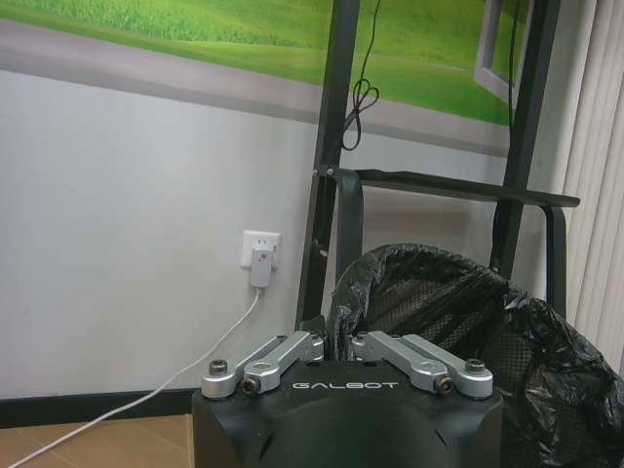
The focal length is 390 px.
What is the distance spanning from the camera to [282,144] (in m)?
0.863

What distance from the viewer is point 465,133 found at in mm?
1015

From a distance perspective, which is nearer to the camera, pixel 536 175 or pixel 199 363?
pixel 199 363

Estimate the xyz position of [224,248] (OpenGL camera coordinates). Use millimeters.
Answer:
(-199, -22, -857)

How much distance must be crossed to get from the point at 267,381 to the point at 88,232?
2.541ft

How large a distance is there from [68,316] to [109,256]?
0.147 metres

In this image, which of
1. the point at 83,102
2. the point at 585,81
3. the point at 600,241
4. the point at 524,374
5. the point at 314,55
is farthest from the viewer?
the point at 600,241

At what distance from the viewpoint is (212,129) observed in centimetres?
80.9

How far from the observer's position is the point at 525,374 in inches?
10.53

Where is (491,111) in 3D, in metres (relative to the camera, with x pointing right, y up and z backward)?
(0.484, 0.344, -1.032)

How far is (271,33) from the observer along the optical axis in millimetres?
817

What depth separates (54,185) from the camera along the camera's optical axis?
2.403 feet

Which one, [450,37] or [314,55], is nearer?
[314,55]

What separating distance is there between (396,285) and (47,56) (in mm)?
788

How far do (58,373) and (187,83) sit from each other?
658mm

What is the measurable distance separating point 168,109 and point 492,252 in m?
0.840

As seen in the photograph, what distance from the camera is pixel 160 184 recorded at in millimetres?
794

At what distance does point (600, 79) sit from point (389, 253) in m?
1.036

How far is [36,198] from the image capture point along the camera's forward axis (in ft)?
2.383

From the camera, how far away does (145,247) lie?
2.637ft

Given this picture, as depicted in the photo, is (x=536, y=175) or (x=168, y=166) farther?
(x=536, y=175)

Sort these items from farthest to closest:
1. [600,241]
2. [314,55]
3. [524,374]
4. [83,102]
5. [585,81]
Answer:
[600,241]
[585,81]
[314,55]
[83,102]
[524,374]

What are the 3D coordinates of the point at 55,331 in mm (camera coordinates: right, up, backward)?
(-526, -189, -772)
